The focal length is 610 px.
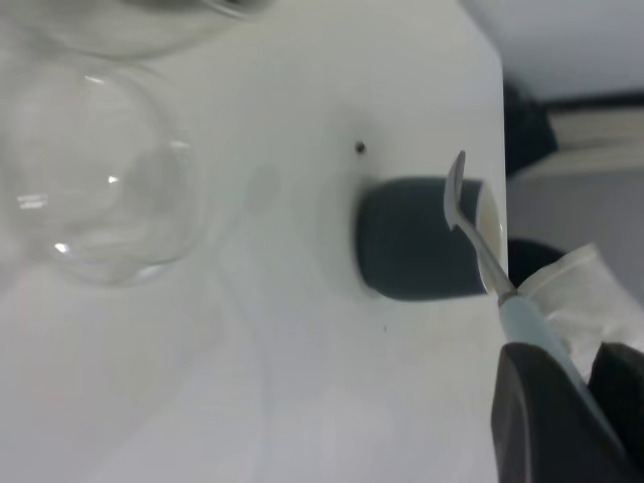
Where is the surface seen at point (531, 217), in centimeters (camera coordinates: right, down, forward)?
(61.3, -9.4, 187.2)

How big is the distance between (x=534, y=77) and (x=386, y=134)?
2.577 ft

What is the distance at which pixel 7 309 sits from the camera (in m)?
0.21

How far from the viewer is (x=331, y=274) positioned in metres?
0.42

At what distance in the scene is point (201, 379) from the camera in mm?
298

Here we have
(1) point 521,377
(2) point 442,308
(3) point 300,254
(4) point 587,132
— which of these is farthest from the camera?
(4) point 587,132

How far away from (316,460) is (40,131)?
27.0cm

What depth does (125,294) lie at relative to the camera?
0.26 m

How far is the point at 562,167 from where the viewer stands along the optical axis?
178.6 centimetres

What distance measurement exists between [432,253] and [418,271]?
17mm

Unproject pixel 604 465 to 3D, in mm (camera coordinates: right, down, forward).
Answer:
(35, 28, 80)

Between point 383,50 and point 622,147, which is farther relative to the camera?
point 622,147

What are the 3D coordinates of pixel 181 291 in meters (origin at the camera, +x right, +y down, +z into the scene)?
(-0.068, 0.020, 0.287)

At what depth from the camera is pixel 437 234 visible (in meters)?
0.42

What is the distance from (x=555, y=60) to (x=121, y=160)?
1.01m

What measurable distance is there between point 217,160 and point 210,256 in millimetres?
49

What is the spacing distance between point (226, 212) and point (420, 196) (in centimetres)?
16.8

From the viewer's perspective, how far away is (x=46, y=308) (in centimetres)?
22.3

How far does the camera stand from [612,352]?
0.12m

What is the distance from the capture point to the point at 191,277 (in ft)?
0.96

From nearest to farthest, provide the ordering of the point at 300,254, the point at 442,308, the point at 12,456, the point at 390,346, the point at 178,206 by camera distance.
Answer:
1. the point at 12,456
2. the point at 178,206
3. the point at 300,254
4. the point at 390,346
5. the point at 442,308

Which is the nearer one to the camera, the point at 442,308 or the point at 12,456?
the point at 12,456

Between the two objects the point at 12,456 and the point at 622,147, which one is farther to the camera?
the point at 622,147
